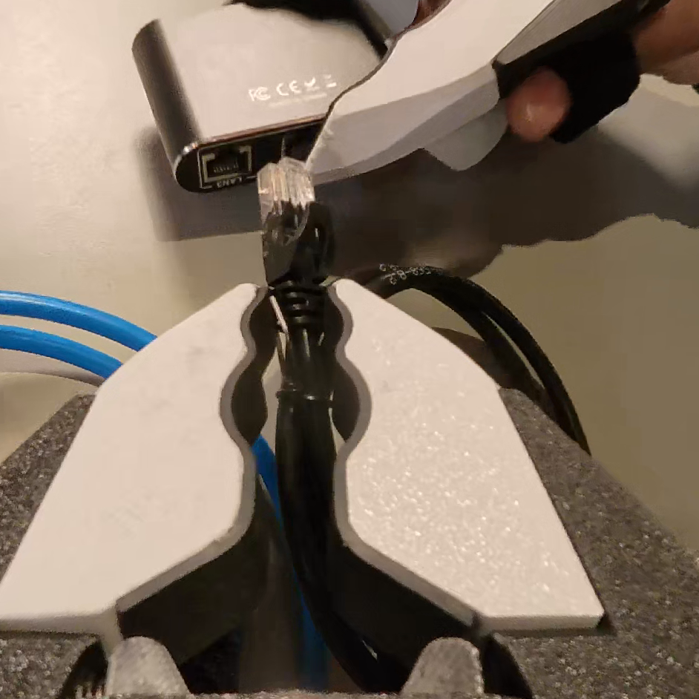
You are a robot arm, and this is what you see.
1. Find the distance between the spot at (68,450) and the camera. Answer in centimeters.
It's roughly 8.0 cm from the lens.
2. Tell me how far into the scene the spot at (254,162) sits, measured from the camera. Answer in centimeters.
I'd say 17.1 cm.
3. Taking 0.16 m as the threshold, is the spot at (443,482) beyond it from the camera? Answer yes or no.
no
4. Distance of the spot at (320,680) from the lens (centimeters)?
It's roughly 14.9 cm from the lens.
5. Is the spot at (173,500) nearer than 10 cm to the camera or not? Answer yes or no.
yes
